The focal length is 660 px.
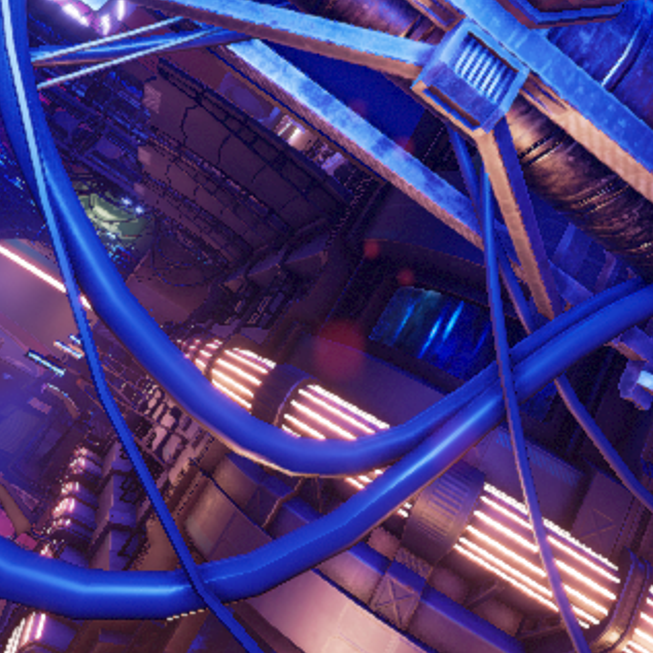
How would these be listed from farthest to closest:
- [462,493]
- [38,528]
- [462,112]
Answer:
1. [38,528]
2. [462,493]
3. [462,112]

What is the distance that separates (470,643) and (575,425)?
8.58 feet

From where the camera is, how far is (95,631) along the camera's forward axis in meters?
9.90

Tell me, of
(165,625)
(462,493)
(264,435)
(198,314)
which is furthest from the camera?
(198,314)

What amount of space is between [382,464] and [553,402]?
5.25 meters

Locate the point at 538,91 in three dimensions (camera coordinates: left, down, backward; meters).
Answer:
(-0.99, -1.10, -2.86)

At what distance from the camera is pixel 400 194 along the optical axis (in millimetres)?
10056

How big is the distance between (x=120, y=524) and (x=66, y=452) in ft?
85.0

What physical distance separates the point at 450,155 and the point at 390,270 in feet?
7.52

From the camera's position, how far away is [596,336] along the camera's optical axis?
4.03 metres

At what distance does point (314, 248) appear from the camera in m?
13.4

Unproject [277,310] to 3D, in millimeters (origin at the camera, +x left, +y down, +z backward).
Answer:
(1077, -497, -15507)

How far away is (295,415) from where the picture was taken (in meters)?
8.17

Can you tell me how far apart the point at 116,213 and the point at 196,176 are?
53.6 m

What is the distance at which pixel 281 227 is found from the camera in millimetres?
16323

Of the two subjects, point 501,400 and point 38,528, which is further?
point 38,528

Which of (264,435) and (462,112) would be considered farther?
(264,435)

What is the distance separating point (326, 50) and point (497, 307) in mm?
1718

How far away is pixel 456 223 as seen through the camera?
4.85 metres

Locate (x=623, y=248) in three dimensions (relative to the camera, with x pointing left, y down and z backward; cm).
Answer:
(-191, -51, -406)

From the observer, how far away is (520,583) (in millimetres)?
7282

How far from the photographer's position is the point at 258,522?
871 centimetres

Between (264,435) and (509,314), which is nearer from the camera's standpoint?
(264,435)
